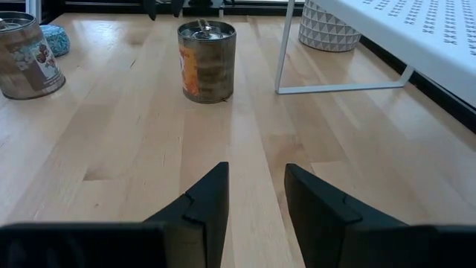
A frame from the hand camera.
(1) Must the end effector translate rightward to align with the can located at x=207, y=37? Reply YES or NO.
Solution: NO
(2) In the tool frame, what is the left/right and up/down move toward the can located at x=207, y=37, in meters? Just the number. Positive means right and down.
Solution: [-0.05, -0.06]
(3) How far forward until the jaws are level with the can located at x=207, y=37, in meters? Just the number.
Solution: 0.22
